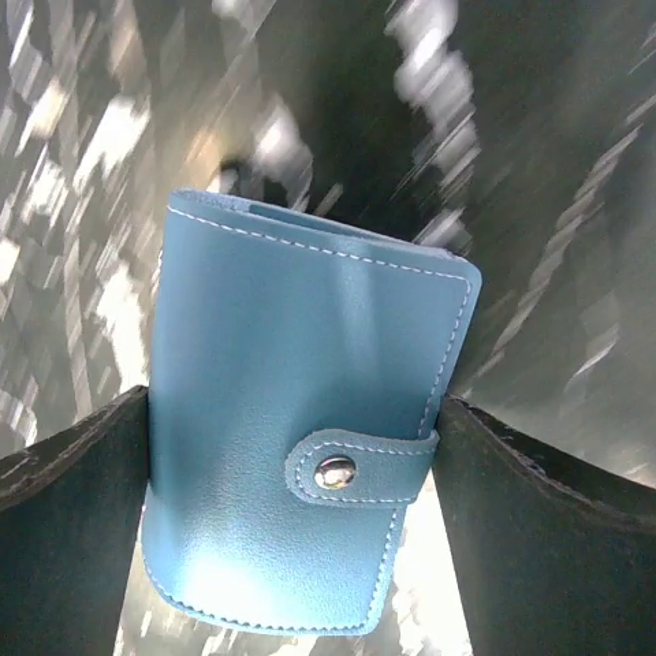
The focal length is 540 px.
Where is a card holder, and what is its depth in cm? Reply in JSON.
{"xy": [308, 338], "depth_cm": 12.2}
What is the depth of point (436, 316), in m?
0.125
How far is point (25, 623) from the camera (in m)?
0.077
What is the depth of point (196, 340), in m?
0.127
